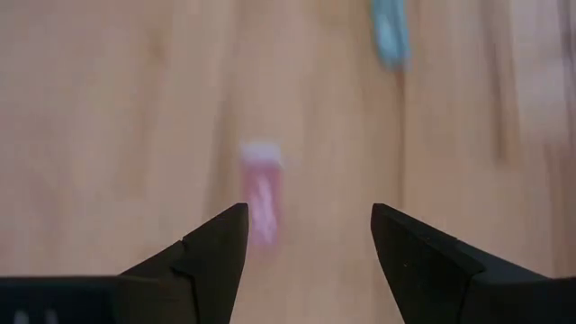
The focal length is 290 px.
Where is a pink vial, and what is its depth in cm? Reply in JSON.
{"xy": [262, 194], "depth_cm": 19.9}
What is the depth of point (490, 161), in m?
0.220
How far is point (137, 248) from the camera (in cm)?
19.0
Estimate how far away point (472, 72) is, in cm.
23.4
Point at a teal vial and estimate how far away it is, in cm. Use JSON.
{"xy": [390, 33], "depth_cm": 22.2}
